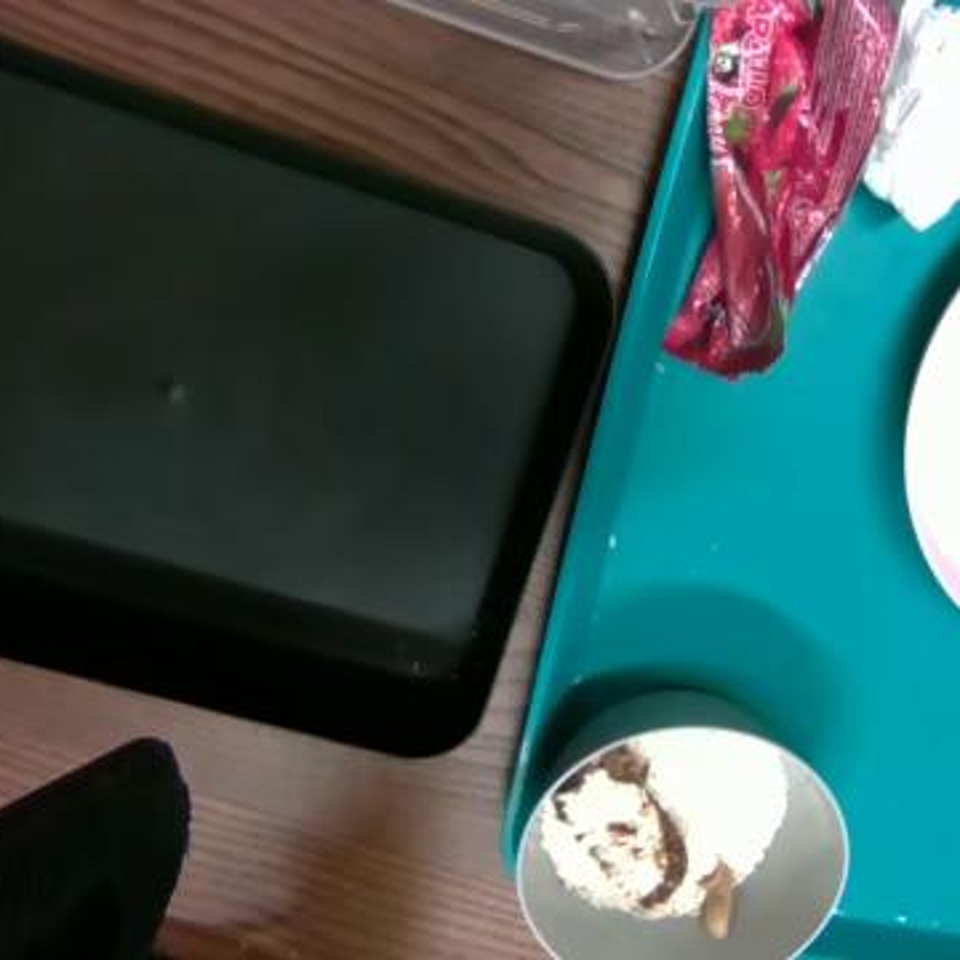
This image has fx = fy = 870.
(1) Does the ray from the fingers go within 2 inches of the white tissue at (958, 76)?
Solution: No
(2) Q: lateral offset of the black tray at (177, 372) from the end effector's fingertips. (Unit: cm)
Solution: Left: 14.6 centimeters
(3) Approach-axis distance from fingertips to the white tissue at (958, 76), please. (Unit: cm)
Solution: 20.5 centimeters
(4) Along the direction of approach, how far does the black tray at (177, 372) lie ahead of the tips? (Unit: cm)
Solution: 21.1 centimeters
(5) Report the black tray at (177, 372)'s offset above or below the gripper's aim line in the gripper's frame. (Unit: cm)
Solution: Down: 2.4 centimeters
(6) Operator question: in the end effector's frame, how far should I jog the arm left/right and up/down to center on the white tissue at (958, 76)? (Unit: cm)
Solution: Right: 10.3 centimeters, then up: 6.8 centimeters
